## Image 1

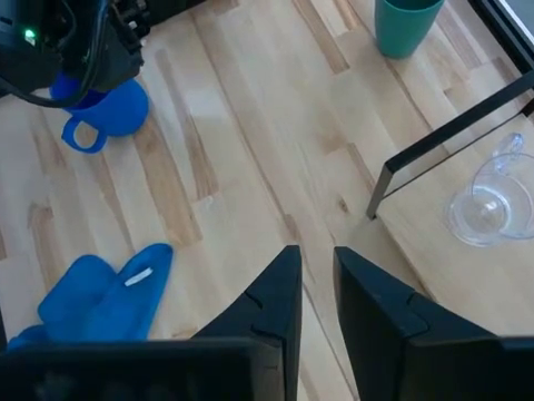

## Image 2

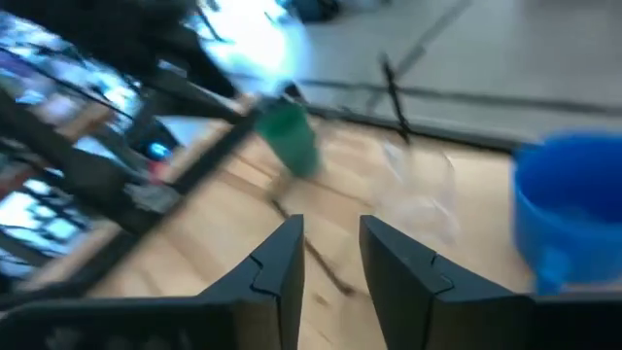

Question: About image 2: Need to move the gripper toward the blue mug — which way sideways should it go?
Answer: Right

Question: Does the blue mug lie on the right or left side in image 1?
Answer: Left

